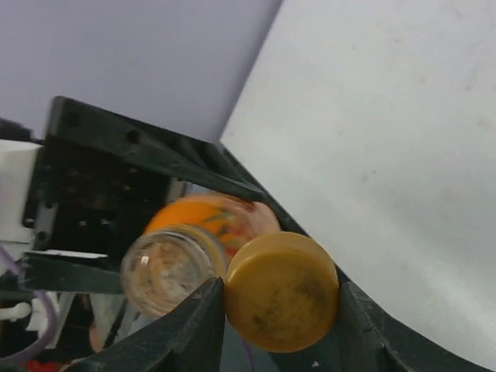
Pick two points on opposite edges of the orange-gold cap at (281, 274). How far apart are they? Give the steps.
True size ≈ 4.1 cm
Endpoints: (281, 232), (281, 352)
Size in the image = 352 - 232 = 120 px
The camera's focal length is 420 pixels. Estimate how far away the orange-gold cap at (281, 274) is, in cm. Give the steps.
Distance from the camera = focal length × true size / size in the image = 420 × 4.1 / 120 = 14.3 cm
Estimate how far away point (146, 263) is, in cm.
18.4
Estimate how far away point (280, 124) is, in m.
0.679
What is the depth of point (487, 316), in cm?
39.0
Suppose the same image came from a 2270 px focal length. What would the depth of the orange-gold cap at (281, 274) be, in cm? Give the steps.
Distance from the camera = focal length × true size / size in the image = 2270 × 4.1 / 120 = 77.6 cm
